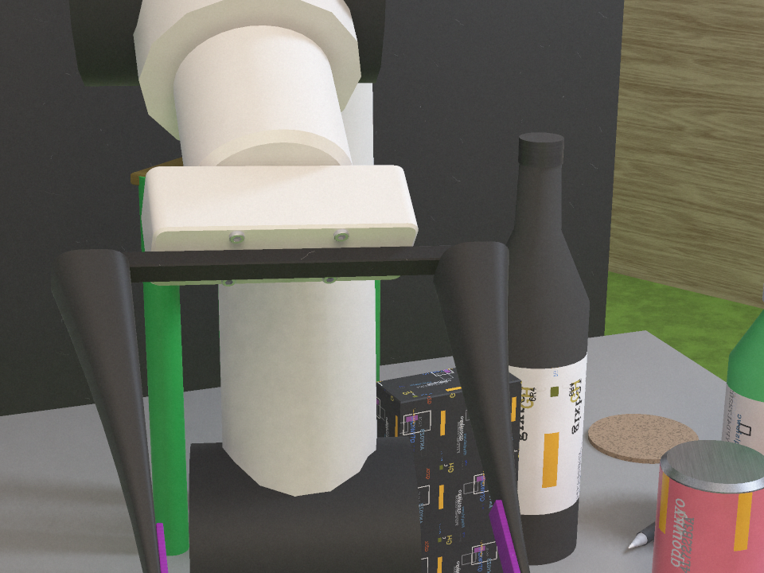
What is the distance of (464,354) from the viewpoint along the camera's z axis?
46.9cm

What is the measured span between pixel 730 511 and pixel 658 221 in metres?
3.502

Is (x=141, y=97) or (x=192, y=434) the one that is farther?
(x=141, y=97)

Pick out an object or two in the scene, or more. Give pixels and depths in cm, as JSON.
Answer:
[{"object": "bottle", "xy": [546, 353], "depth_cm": 100.4}]

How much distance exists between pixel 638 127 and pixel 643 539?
3370mm

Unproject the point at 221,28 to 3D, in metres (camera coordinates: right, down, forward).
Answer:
(-0.055, -0.088, 0.510)

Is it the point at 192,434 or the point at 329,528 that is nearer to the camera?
the point at 329,528

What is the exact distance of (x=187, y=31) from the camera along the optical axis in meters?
0.508

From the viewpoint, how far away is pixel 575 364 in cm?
101.8

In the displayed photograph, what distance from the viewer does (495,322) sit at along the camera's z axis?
0.471 meters

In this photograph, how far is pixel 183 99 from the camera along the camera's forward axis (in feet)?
1.666

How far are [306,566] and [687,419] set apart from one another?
0.654m

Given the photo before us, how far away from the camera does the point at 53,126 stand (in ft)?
4.392

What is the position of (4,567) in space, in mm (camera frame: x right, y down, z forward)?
(-265, 198, 1047)

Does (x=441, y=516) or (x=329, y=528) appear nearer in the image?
(x=329, y=528)

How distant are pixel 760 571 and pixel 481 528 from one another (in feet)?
0.599

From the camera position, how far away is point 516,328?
3.284ft

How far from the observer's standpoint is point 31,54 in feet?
4.306
